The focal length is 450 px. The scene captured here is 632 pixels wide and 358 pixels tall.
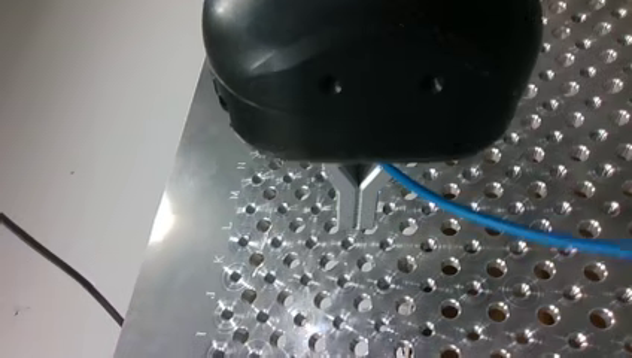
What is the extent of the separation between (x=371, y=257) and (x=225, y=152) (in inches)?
4.70

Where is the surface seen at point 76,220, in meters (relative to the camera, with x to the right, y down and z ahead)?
(-0.655, 0.072, 1.219)

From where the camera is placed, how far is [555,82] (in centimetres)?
24.3

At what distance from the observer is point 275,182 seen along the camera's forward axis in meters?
0.266

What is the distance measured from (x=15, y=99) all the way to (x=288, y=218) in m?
1.699

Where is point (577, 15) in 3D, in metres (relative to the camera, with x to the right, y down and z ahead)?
(0.146, -0.101, 0.258)

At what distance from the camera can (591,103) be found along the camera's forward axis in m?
0.232

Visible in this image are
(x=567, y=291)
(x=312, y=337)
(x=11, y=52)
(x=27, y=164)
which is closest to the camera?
(x=567, y=291)

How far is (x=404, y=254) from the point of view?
0.733ft

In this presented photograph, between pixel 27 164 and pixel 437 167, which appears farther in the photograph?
pixel 27 164

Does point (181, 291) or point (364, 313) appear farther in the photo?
point (181, 291)

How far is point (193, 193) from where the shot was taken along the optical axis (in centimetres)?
27.9

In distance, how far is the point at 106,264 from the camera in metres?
1.123

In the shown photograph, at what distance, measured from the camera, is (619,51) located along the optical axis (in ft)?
0.789

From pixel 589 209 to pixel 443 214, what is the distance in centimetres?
6.5

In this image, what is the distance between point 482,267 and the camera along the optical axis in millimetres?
210

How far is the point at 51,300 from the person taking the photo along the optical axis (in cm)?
101.2

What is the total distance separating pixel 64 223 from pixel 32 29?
976 millimetres

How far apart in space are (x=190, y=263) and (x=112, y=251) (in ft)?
3.276

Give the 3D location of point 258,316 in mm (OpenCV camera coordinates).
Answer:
(-32, 63, 229)

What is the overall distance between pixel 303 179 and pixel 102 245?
41.70 inches

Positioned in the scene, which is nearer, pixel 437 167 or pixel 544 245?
pixel 544 245

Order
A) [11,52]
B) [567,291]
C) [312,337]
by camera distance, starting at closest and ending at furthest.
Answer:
[567,291]
[312,337]
[11,52]
